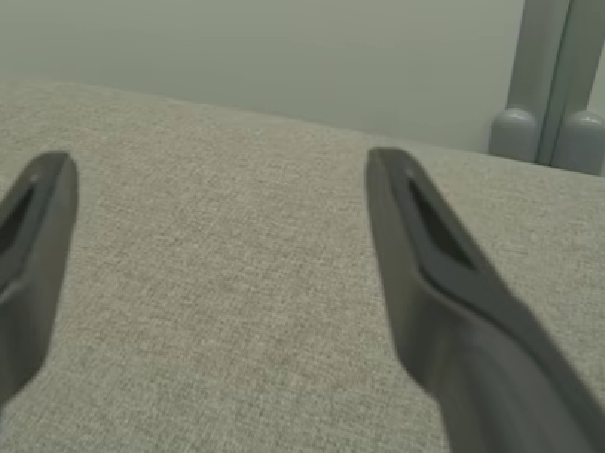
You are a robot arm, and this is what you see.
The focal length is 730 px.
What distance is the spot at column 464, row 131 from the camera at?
From the viewpoint of this photo, the spot at column 464, row 131 is 27.5in away.
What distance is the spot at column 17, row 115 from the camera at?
From the viewpoint of this photo, the spot at column 17, row 115 is 15.1in away.
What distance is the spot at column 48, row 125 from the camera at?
From the viewpoint of this photo, the spot at column 48, row 125 is 14.8in away.
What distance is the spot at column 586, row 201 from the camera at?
From the viewpoint of this photo, the spot at column 586, row 201 is 13.7in away.
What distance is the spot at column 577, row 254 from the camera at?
From the viewpoint of this photo, the spot at column 577, row 254 is 12.1in away.
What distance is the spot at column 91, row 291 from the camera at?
From the viewpoint of this photo, the spot at column 91, row 291 is 10.5in away.
